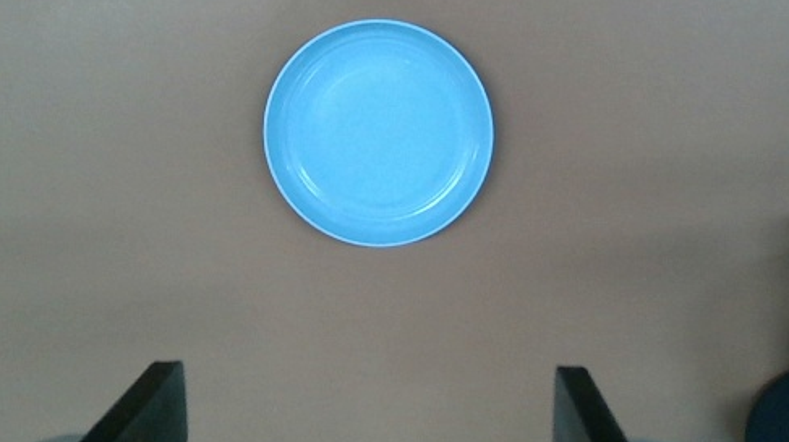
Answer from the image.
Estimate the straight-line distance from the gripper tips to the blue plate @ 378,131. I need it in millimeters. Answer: 407
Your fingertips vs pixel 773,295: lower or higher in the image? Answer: lower
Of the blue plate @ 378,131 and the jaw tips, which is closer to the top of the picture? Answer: the blue plate @ 378,131
